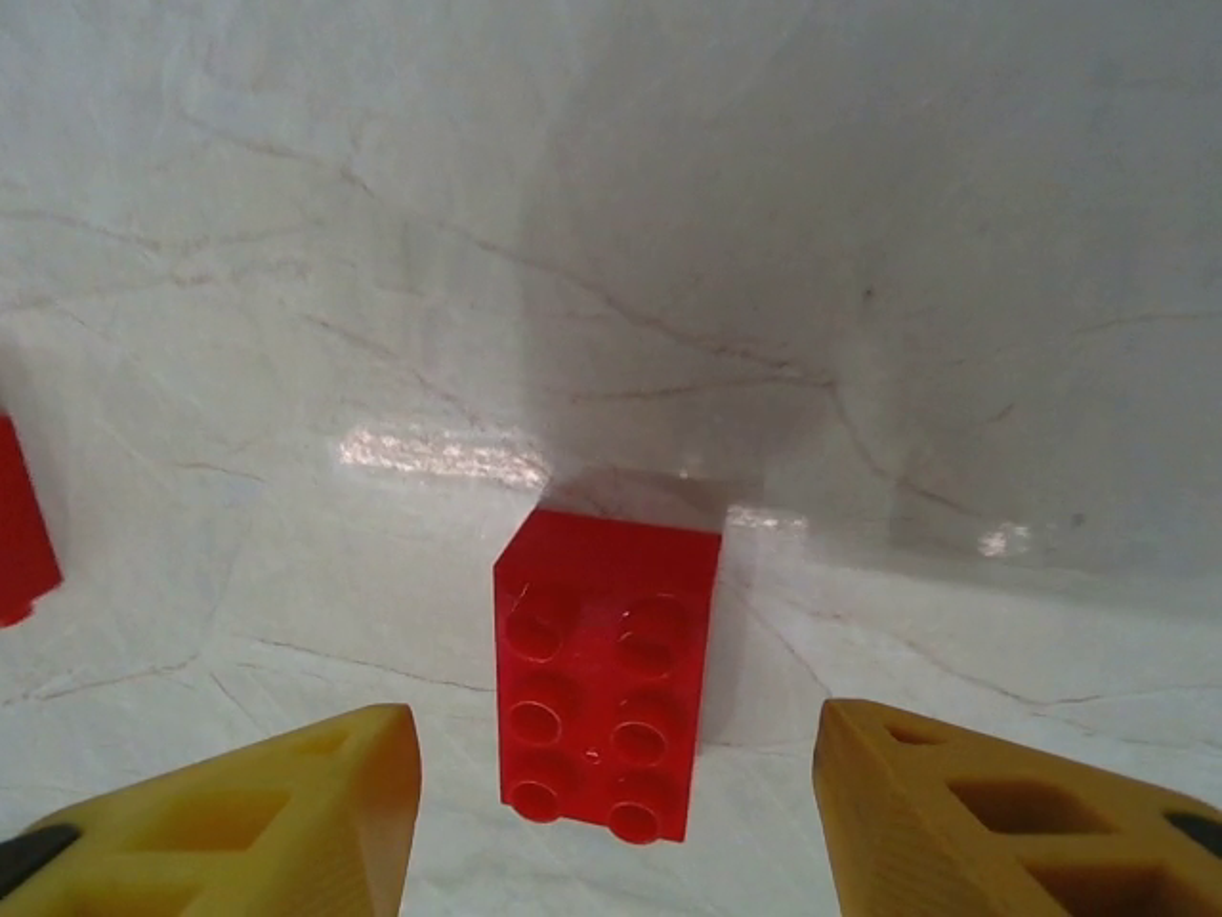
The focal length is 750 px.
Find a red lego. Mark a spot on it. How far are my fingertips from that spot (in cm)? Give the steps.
Where the fingertips would meet: at (614, 744), depth: about 9.3 cm
Red lego: at (604, 600), depth: about 10.6 cm
Ahead = object depth - fingertip depth = 10.6 - 9.3 = 1.3 cm
Right of the fingertips: about -0.1 cm
Down from the fingertips: about -1.5 cm
Distance = sqrt(ahead^2 + right^2 + down^2) = sqrt(1.3^2 + (-0.1)^2 + (-1.5)^2) = 2.0 cm
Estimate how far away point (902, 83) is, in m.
0.091
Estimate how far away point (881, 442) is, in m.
0.108
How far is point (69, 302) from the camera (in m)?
0.131
